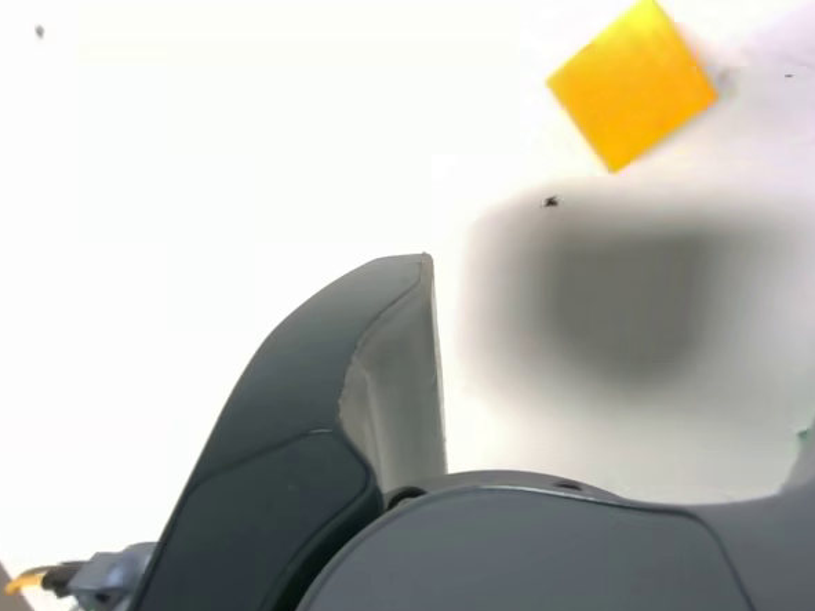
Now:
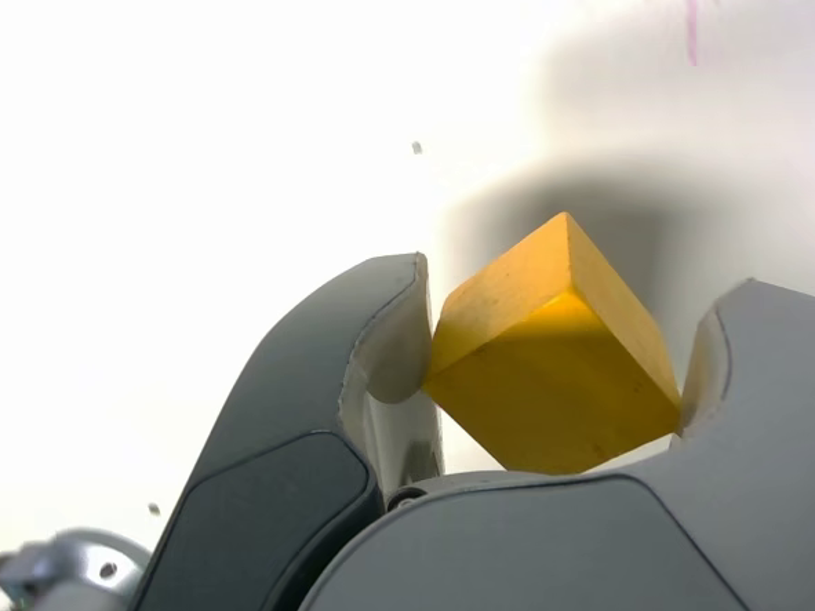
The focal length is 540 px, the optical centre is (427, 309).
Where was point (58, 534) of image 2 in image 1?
[132, 547]
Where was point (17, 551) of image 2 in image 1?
[89, 561]
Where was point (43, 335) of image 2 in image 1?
[153, 358]
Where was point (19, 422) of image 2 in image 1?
[114, 439]
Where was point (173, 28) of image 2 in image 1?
[333, 88]
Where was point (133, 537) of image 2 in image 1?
hidden
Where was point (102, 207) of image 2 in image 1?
[235, 243]
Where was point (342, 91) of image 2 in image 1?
[486, 154]
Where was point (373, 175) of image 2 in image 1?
[503, 231]
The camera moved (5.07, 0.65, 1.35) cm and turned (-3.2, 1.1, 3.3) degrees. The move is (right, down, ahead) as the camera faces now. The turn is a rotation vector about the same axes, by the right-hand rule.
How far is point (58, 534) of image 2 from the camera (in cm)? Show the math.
Same point in image 1: (132, 547)
Lens distortion: small
Corrected for the turn = (132, 547) rotated by (3.2, -1.1, -3.3) degrees = (139, 531)
Shift in x = 139 − 58 = 81 px
Pixels from centre = 139 − 427 = -288 px
Depth = (focal length × move right − pixels from centre × move ahead) ÷ shift = (540 × 5.07 − (-288) × 1.35) ÷ 81 = (2737.8 − (-388.8)) ÷ 81 = 3126.6 ÷ 81 = 38.6 cm
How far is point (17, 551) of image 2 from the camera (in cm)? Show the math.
Same point in image 1: (89, 561)
Lens distortion: small
Corrected for the turn = (89, 561) rotated by (3.2, -1.1, -3.3) degrees = (97, 547)
Shift in x = 97 − 17 = 80 px
Pixels from centre = 97 − 427 = -330 px
Depth = (focal length × move right − pixels from centre × move ahead) ÷ shift = (540 × 5.07 − (-330) × 1.35) ÷ 80 = (2737.8 − (-445.5)) ÷ 80 = 3183.3 ÷ 80 = 39.8 cm
